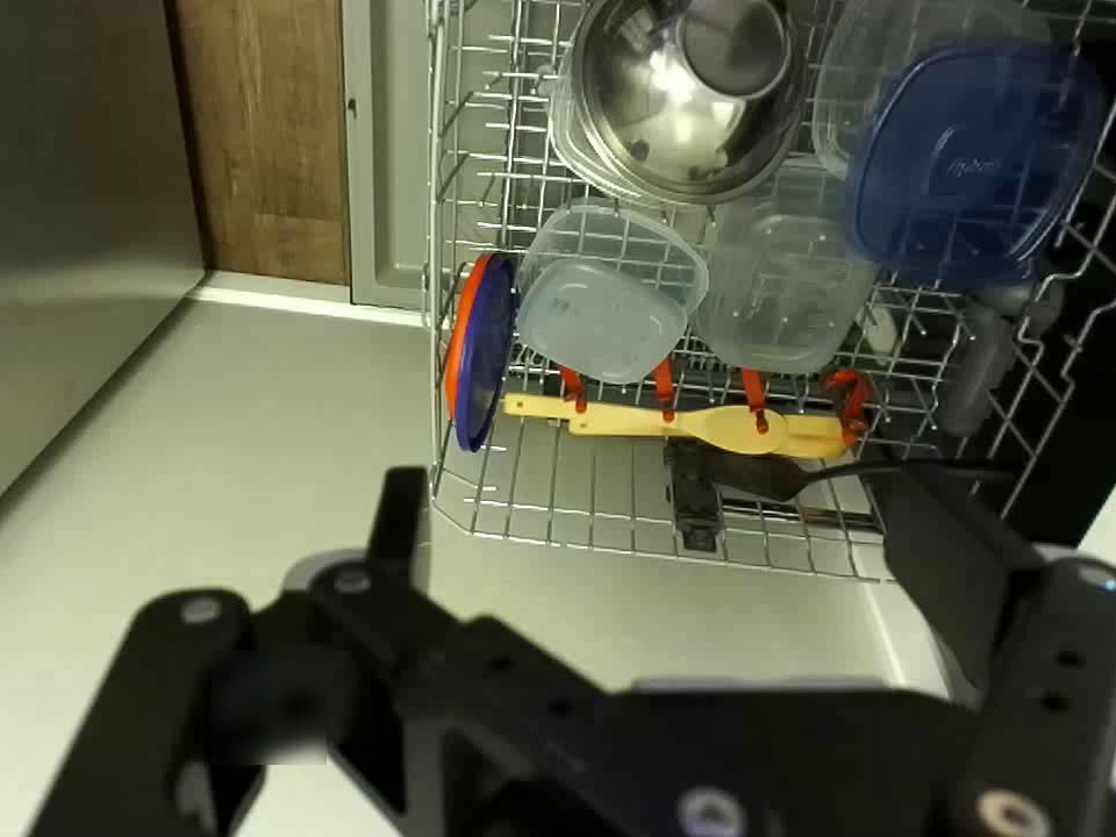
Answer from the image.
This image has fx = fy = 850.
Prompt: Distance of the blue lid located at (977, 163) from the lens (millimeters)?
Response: 636

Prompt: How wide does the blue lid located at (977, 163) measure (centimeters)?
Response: 15.9

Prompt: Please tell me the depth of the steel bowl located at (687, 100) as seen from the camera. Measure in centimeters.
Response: 65.3

